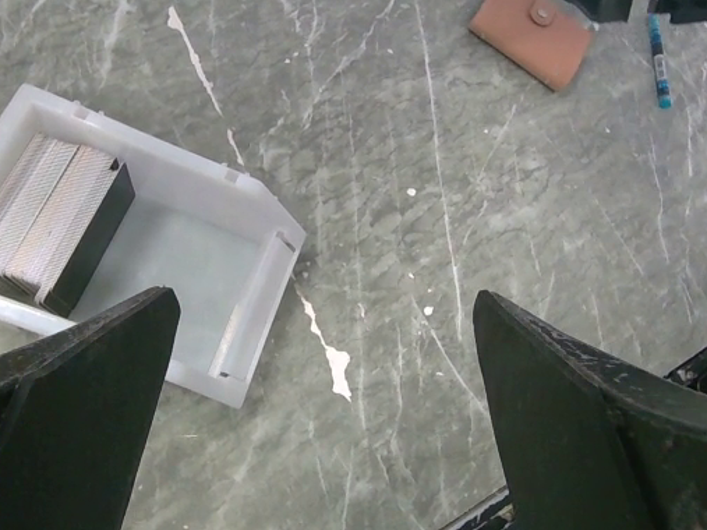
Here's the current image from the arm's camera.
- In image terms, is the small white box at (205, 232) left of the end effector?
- Yes
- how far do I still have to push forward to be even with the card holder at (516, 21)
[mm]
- 389 millimetres
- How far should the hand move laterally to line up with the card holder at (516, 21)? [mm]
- 150 millimetres right
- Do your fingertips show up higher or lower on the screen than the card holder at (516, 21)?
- Lower
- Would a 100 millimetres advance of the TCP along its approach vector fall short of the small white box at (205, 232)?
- Yes
